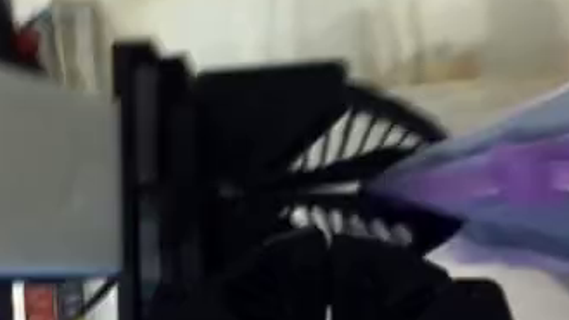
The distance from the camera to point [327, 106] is twenty-two centimetres.
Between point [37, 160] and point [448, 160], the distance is thirteen centimetres.
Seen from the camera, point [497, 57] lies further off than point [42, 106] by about twelve centimetres.
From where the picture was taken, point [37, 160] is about eighteen centimetres away.
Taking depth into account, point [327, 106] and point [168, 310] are ten centimetres apart.
